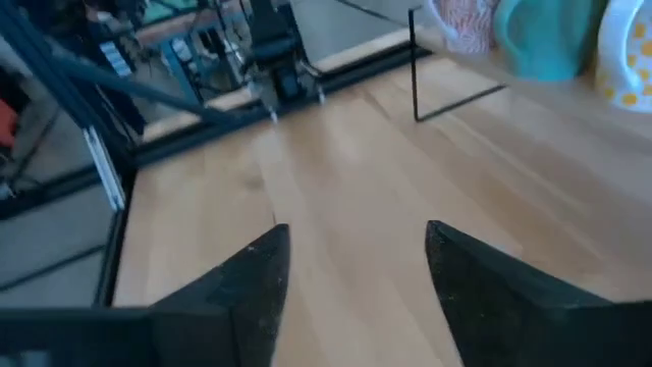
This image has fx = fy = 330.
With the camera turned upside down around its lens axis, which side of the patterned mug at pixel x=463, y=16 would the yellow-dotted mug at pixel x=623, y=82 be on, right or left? left
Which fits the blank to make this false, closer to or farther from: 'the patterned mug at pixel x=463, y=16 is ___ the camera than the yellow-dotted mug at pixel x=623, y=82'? closer to
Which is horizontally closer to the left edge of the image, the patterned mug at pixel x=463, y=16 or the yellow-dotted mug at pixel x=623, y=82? the patterned mug
